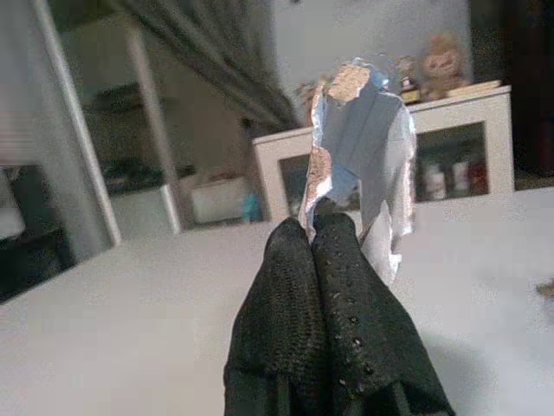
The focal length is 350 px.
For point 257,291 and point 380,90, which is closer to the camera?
point 257,291

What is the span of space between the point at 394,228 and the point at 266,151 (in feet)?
3.254

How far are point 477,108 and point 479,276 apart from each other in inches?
28.48

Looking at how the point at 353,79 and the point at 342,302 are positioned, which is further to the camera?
the point at 353,79

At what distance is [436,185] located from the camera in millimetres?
1042

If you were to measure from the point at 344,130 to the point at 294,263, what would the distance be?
0.068 m

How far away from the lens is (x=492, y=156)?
949 mm

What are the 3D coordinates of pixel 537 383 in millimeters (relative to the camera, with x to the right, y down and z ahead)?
(172, 118, 232)

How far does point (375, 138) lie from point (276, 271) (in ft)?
0.246

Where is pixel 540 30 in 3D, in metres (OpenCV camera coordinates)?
(0.658, -0.438, 0.882)

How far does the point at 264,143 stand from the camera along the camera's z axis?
108.6 cm

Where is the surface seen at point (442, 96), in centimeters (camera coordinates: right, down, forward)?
(53.6, -35.5, 114.4)

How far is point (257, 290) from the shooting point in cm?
7.3

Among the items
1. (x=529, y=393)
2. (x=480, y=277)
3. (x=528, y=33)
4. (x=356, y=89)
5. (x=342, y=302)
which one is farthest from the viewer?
(x=528, y=33)

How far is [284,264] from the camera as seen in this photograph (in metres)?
0.072

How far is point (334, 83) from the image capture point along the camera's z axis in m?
0.110

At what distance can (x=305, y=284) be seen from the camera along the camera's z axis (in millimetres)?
67

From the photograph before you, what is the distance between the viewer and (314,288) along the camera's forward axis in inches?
2.64

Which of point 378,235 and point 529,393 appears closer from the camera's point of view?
point 378,235

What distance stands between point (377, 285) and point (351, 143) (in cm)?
7.2

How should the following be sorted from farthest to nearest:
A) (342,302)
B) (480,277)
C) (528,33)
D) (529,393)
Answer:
(528,33)
(480,277)
(529,393)
(342,302)

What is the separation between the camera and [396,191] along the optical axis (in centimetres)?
11.9

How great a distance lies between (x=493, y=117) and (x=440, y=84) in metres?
0.282
